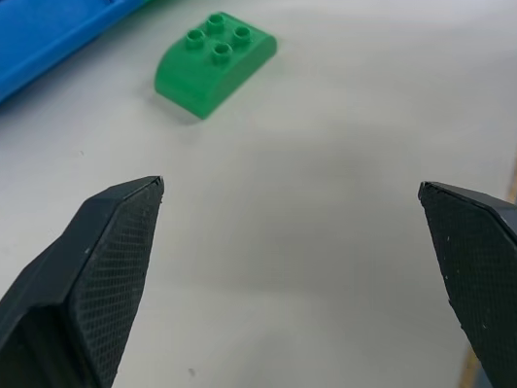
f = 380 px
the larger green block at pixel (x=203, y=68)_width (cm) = 3.4
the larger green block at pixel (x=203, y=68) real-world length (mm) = 52
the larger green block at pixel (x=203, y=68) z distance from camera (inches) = 6.8
